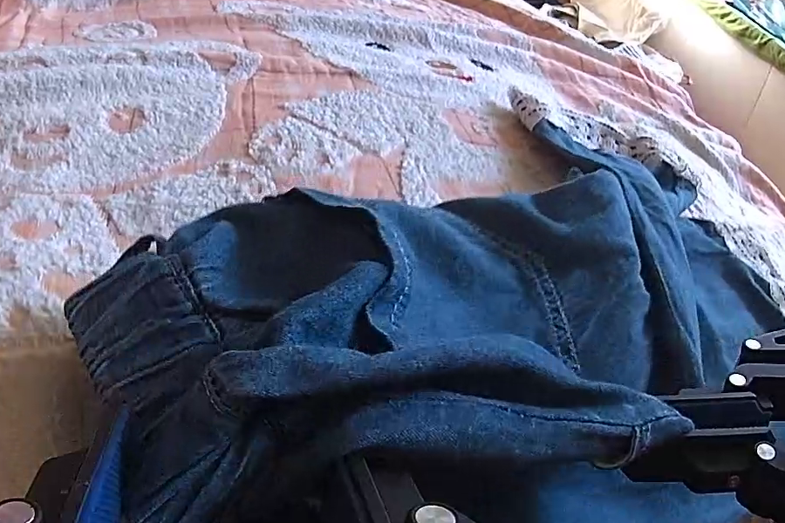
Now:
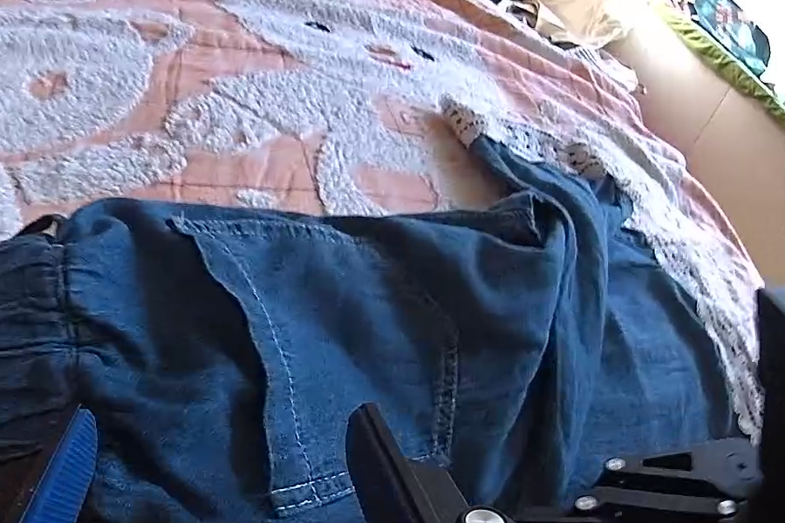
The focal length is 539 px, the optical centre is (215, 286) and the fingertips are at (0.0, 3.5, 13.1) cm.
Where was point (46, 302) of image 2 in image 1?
[181, 309]
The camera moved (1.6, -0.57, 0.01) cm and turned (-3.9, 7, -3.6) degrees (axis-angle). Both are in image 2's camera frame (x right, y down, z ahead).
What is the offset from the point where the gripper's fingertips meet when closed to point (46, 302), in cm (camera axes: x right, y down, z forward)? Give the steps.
Same point in image 1: (181, 309)
Lens distortion: too large to triangulate
Estimated depth ≈ 15.0 cm
Right of the camera ≈ -4.9 cm
Down from the camera ≈ 0.5 cm
Offset = (right, down, depth) − fingertips = (-4.9, 0.5, 15.0) − (0.0, 3.5, 13.1) = (-4.9, -3.0, 1.9) cm
Is that point where the fingertips would close? no
